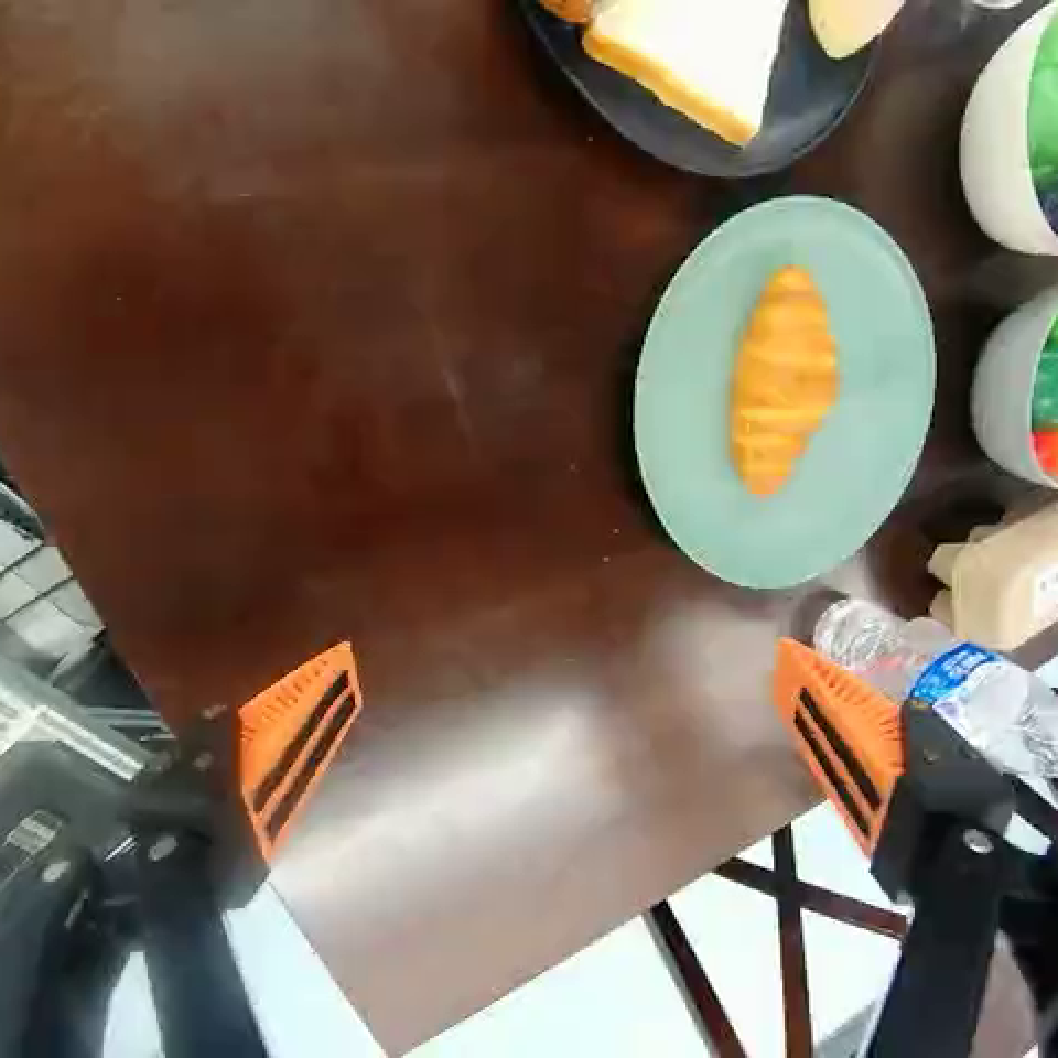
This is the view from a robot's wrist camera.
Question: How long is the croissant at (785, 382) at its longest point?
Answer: Around 142mm.

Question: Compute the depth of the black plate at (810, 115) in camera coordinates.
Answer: Around 327mm.

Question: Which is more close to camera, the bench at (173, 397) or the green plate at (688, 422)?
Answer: The bench.

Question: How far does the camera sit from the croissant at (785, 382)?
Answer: Around 331mm.

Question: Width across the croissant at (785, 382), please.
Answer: Around 66mm.

